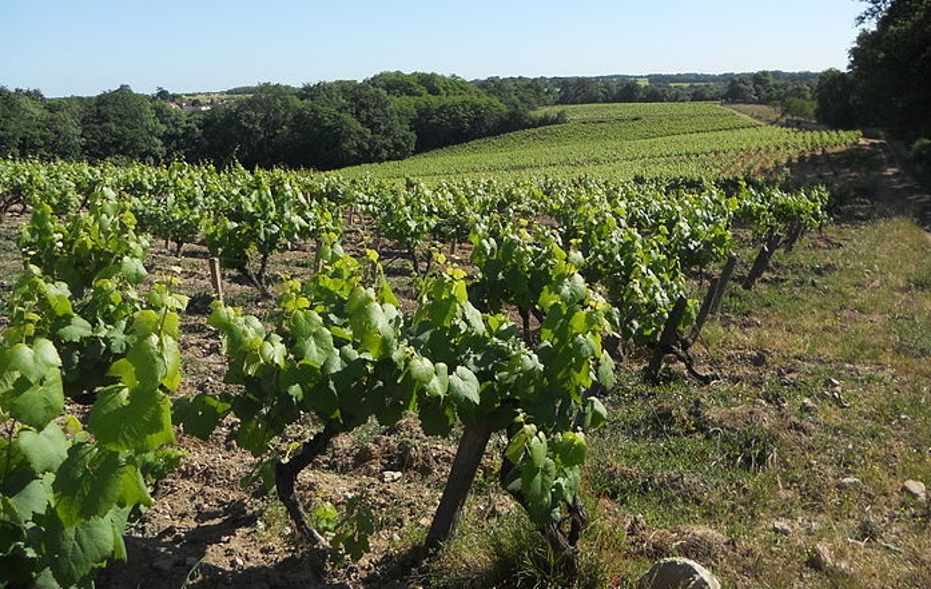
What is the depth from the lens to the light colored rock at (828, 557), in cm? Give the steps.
Edge pixels: (816, 543), (849, 573)
True size across the line of sight ≈ 26.2 cm
Apparent size = √((849 − 816)² + (573 − 543)²) = 45 px
Focal length ≈ 760 px
Depth = focal length × true size / apparent size = 760 × 26.2 / 45 = 442.5 cm
